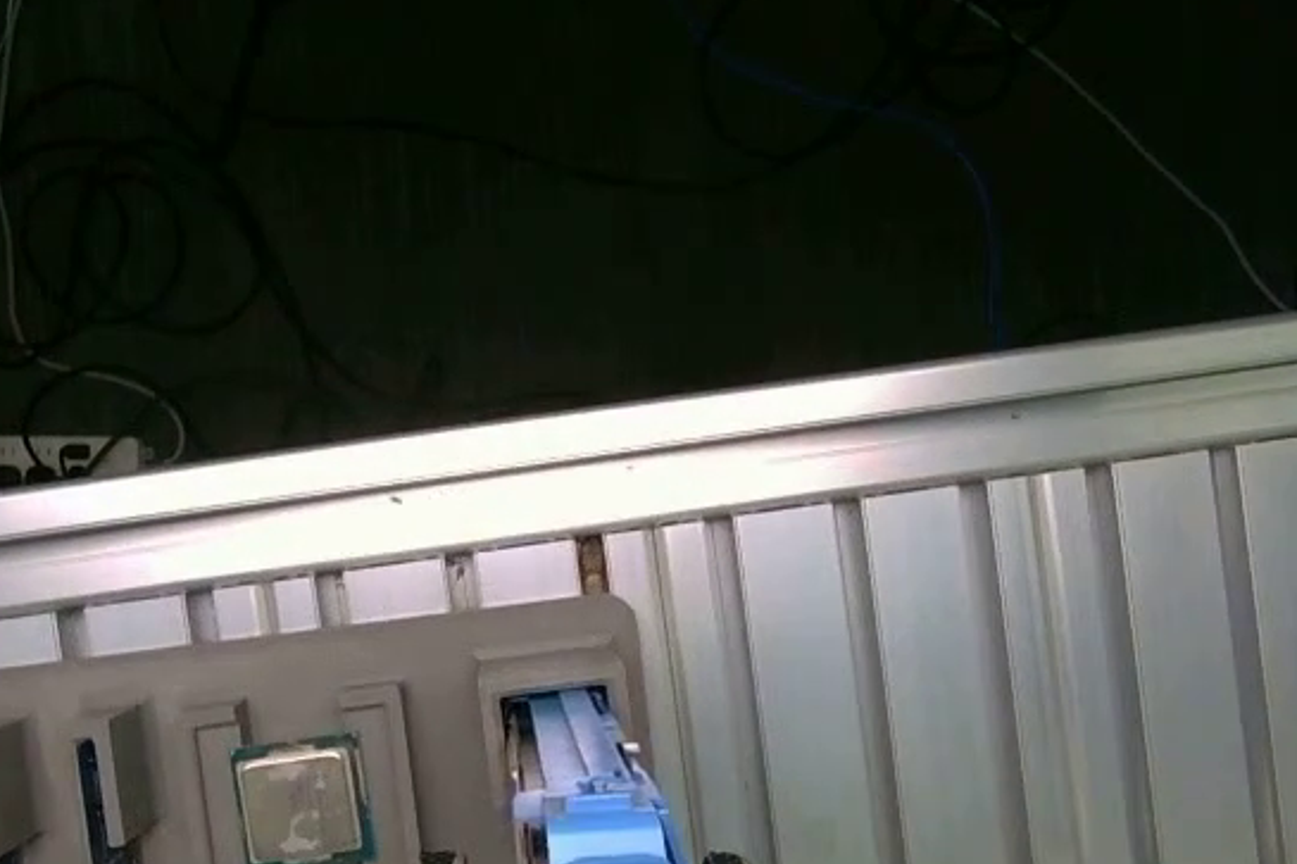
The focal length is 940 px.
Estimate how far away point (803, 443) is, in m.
0.29
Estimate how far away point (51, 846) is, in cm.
27.9
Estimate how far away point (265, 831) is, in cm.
26.8
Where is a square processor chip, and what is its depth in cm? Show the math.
Position in the image: (301, 789)
Opposite edges: (242, 813), (360, 796)
Size in the image = √((360 − 242)² + (813 − 796)²) = 119 px
Physical size ≈ 3.4 cm
Depth = focal length × physical size / size in the image = 940 × 3.4 / 119 = 26.9 cm
